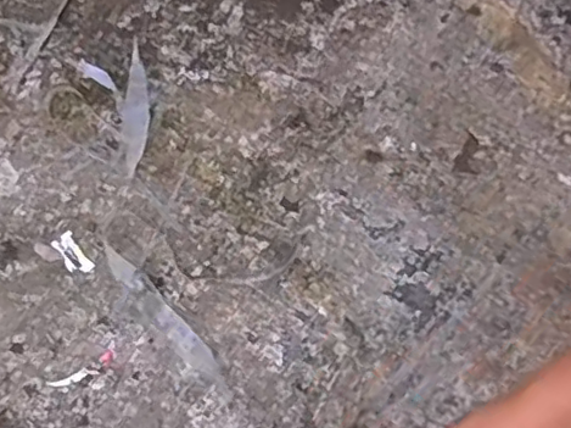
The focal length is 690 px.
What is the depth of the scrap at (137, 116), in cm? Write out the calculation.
Edge pixels: (135, 39), (134, 174)
Physical span ≈ 28.7 cm
Span in the image = √((135 − 134)² + (174 − 39)²) = 135 px
Distance from the camera = focal length × physical span ÷ span in the image = 690 × 28.7 ÷ 135 = 146.7 cm
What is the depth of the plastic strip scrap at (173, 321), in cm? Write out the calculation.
Edge pixels: (103, 249), (230, 394)
Physical span ≈ 36.5 cm
Span in the image = √((230 − 103)² + (394 − 249)²) = 193 px
Distance from the camera = focal length × physical span ÷ span in the image = 690 × 36.5 ÷ 193 = 130.5 cm
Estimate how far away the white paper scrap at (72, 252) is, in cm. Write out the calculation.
Edge pixels: (61, 233), (89, 273)
Physical span ≈ 9.6 cm
Span in the image = √((89 − 61)² + (273 − 233)²) = 49 px
Distance from the camera = focal length × physical span ÷ span in the image = 690 × 9.6 ÷ 49 = 135.2 cm
